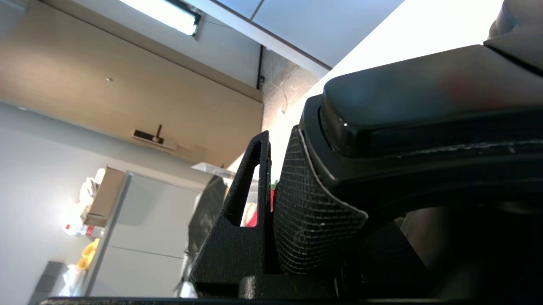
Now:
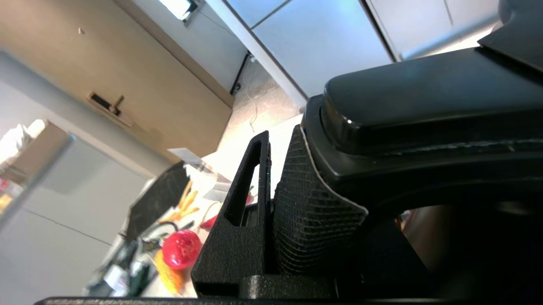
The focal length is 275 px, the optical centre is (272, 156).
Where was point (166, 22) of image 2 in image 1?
[178, 42]
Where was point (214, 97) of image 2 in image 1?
[244, 97]
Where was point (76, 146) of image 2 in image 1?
[135, 181]
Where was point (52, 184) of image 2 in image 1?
[126, 219]
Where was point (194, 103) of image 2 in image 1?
[225, 109]
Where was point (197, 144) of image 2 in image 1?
[240, 147]
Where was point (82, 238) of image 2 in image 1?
[164, 260]
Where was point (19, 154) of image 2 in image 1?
[93, 201]
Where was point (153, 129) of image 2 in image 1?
[196, 145]
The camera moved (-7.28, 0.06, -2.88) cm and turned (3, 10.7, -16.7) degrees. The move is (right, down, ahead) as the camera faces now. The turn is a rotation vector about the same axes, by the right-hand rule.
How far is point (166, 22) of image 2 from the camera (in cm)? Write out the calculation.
Same point in image 1: (178, 42)
Lens distortion: small
With the camera's turn undone = (178, 42) rotated by (-3, -10.7, 16.7) degrees = (158, 20)
Shift in x = 158 − 166 = -8 px, too small to triangulate
Estimated depth ≈ 297.6 cm
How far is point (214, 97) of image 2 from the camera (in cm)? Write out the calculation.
Same point in image 1: (244, 97)
Lens distortion: small
With the camera's turn undone = (244, 97) rotated by (-3, -10.7, 16.7) degrees = (209, 97)
Shift in x = 209 − 214 = -5 px, too small to triangulate
Estimated depth ≈ 307.5 cm
